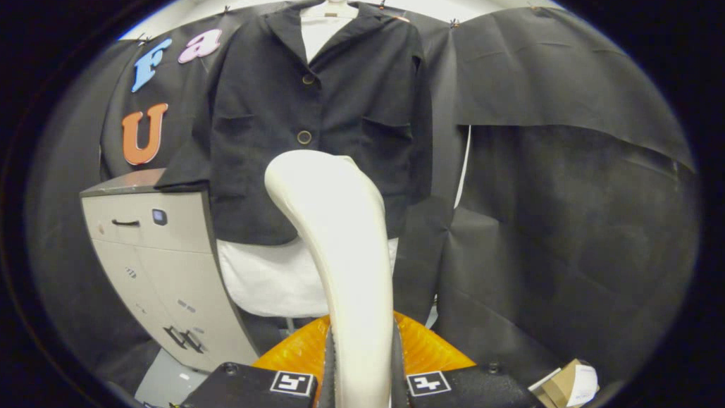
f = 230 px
3D dist the white shirt at 270,284 to the garment steamer at 340,263: 13 inches
lens-to-spot at 291,298 distance: 15 inches
the garment steamer at 340,263 distance from lens: 4 inches
